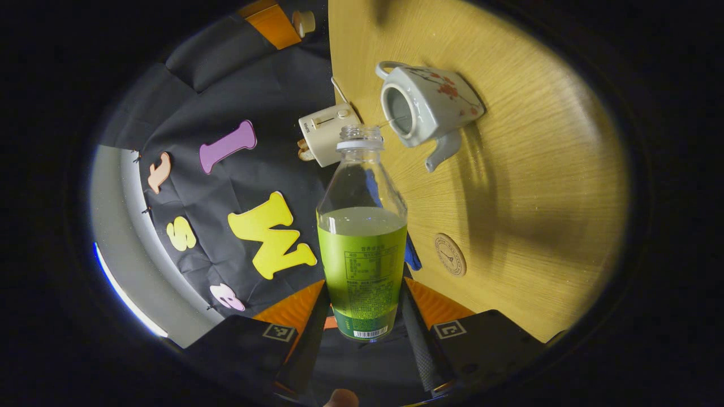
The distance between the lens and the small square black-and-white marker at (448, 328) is 2.5 inches.
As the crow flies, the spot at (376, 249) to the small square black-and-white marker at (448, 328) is 2.5 inches.
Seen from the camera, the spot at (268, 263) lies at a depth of 25.2 inches.
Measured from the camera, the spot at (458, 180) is 8.2 inches away.
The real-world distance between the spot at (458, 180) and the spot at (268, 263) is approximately 28.7 inches.
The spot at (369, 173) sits 4.1 inches from the camera.
